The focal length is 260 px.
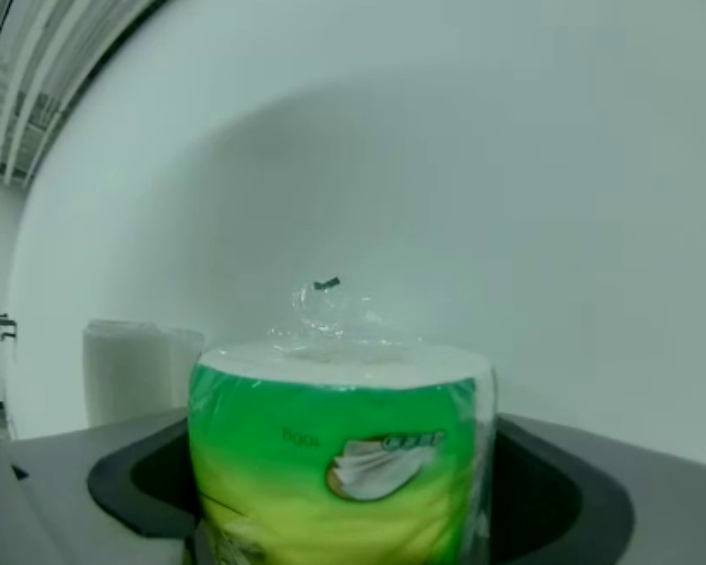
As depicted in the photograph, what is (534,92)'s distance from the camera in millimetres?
108

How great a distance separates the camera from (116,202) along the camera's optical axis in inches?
9.69

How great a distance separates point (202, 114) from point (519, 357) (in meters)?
0.315

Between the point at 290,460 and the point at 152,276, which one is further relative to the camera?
the point at 152,276

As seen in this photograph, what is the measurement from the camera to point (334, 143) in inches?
5.76

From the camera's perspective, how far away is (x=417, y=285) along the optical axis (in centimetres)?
12.1

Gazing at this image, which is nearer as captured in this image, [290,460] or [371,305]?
[290,460]

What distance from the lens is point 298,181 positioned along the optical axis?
15.2 centimetres

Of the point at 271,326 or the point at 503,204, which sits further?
the point at 271,326

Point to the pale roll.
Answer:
[124, 371]

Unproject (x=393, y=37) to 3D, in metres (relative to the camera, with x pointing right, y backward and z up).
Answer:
(0.030, -0.143, 0.177)

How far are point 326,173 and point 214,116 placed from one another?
152 mm

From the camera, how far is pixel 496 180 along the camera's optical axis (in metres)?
0.113

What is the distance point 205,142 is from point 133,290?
15.7 cm

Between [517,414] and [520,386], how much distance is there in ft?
0.042

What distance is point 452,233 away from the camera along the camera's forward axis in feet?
0.387

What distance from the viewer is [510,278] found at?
0.351ft

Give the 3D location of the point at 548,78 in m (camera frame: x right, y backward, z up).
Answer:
(0.114, -0.105, 0.117)
